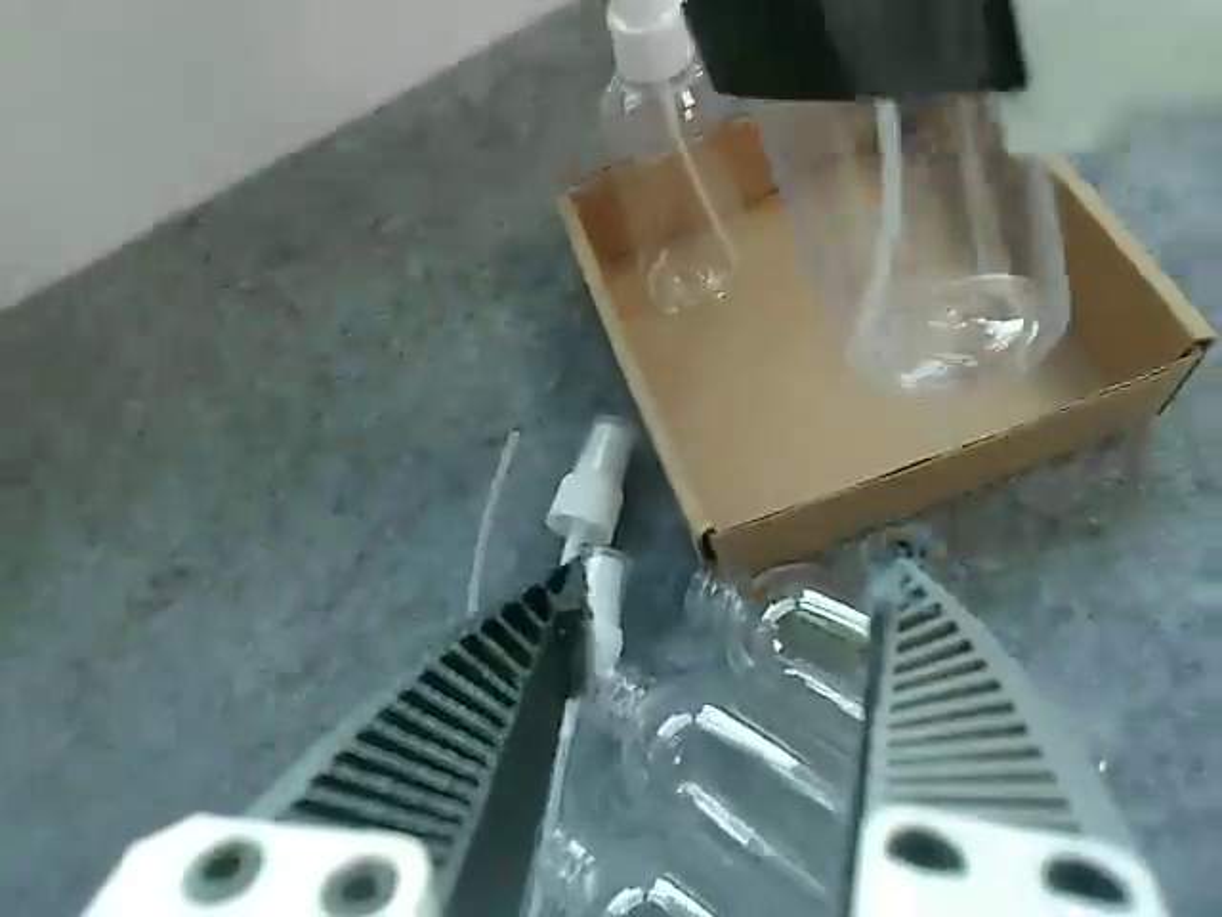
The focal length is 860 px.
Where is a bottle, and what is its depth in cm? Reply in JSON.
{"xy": [663, 113], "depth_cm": 25.8}
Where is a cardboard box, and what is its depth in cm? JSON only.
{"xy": [791, 457], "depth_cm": 29.0}
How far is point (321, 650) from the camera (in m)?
0.296
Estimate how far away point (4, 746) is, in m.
0.305
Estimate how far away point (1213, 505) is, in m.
0.255
